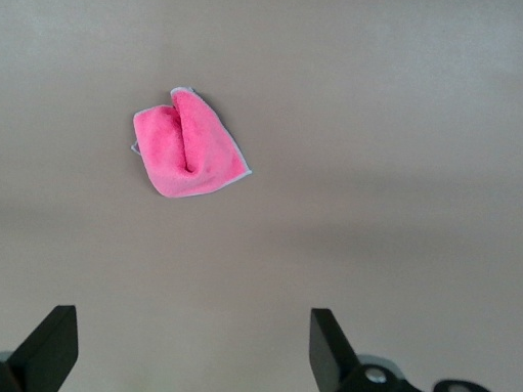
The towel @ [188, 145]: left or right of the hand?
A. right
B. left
B
